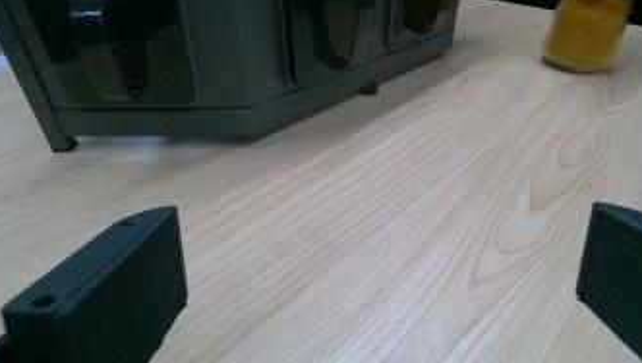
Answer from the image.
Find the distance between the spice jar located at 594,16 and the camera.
36.7 cm
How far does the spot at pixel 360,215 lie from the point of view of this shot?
23.4 cm
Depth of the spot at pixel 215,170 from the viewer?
27.4 cm
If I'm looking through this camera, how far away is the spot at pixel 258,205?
24.3 cm
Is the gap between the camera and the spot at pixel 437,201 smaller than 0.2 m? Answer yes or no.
no
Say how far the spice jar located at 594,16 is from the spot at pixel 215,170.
35.4 cm
